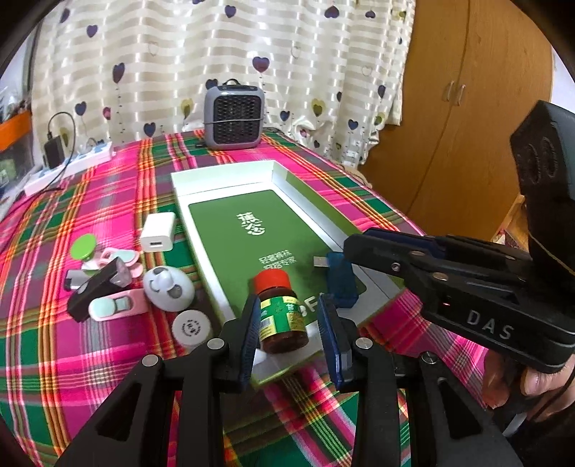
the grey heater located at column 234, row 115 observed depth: 35.4 cm
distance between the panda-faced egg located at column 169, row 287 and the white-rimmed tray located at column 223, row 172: 17.6 cm
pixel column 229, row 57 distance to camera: 48.4 cm
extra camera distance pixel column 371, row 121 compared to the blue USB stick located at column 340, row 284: 64.3 cm
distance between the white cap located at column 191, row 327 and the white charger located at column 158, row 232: 10.4 cm
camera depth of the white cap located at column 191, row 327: 12.9 cm
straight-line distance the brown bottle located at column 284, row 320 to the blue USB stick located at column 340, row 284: 6.8 cm
